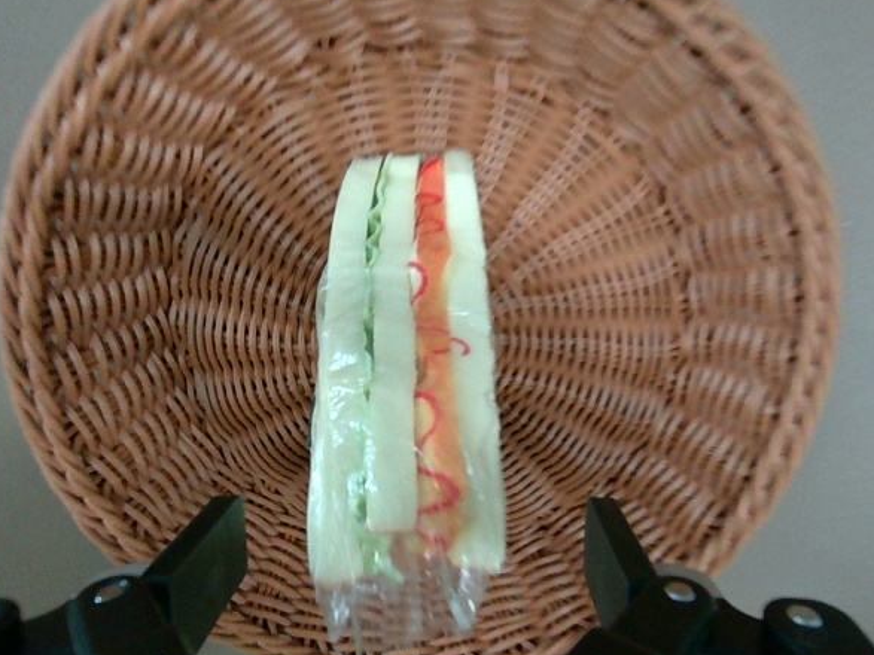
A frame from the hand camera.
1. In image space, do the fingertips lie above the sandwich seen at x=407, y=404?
No
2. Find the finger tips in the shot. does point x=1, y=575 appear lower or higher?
Lower
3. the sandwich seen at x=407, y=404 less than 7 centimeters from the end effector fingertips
Yes
